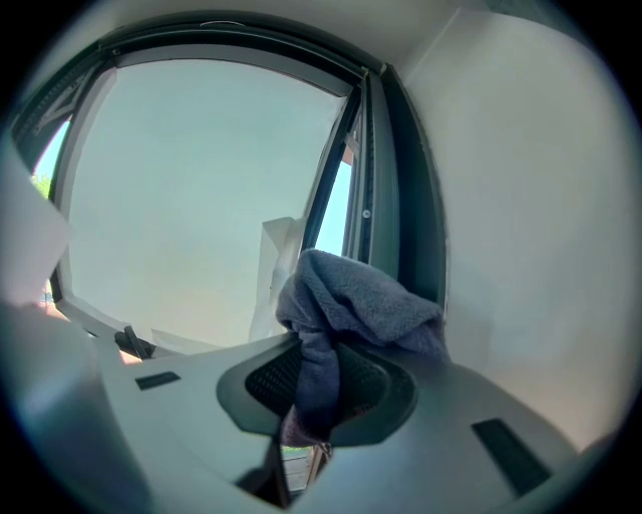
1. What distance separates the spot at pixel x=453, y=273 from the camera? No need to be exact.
Depth: 0.09 metres.
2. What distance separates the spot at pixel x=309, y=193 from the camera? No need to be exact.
Depth: 0.32 metres.
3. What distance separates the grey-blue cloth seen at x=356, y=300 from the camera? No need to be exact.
Depth: 0.09 metres.
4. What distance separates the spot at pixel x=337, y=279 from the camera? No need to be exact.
Depth: 0.09 metres.
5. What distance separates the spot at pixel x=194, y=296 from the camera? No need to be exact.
Depth: 0.27 metres.
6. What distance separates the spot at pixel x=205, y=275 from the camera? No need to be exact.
Depth: 0.27 metres.
